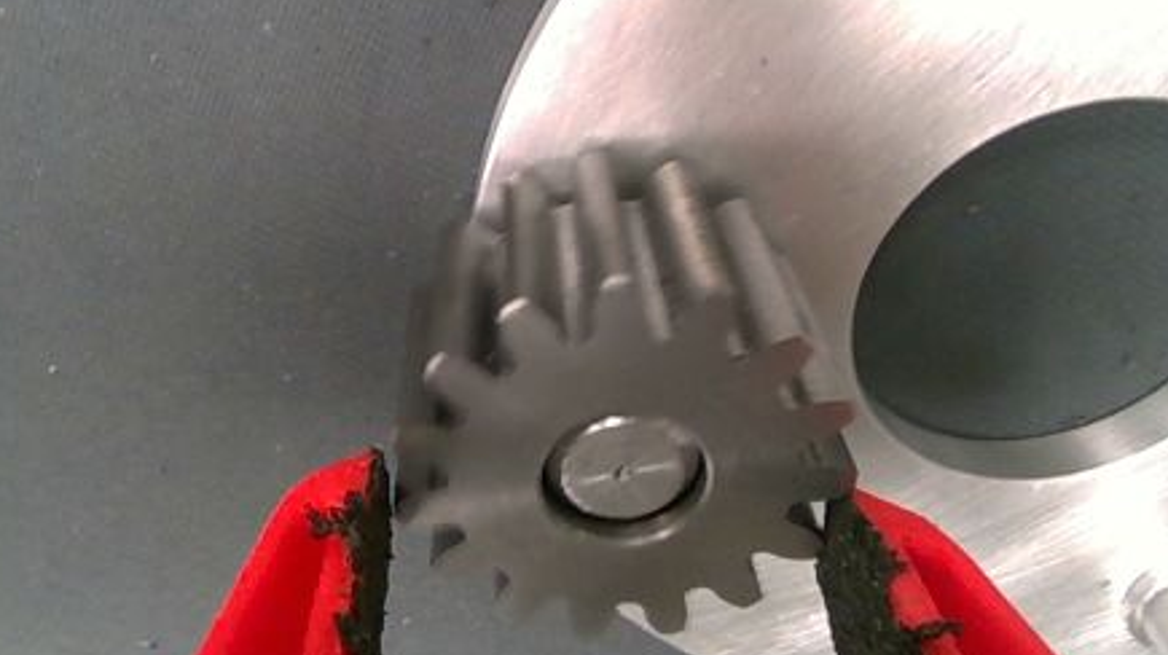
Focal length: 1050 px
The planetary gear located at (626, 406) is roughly 3.8 cm across.
